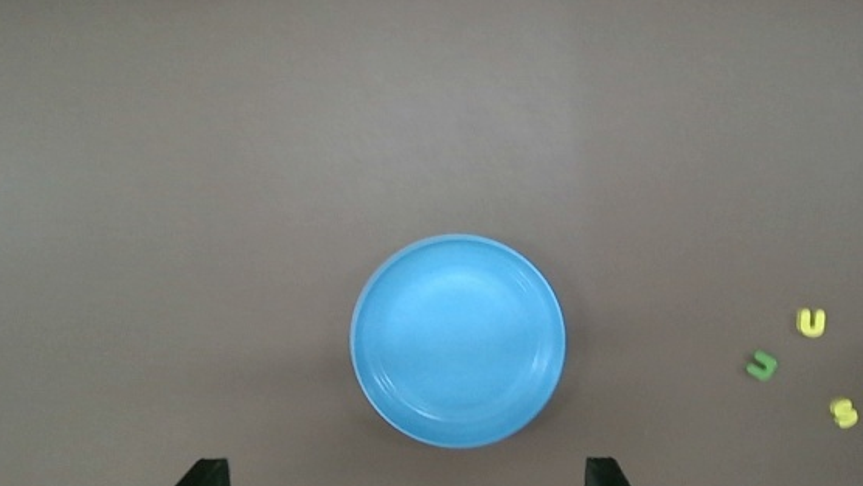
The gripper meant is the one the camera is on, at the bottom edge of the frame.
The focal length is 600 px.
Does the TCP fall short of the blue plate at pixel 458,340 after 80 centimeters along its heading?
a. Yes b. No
b
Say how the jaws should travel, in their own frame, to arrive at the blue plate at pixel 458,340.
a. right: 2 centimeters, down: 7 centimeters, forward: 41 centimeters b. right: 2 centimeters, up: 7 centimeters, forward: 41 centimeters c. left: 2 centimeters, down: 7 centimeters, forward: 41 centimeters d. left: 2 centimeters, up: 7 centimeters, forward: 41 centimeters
a
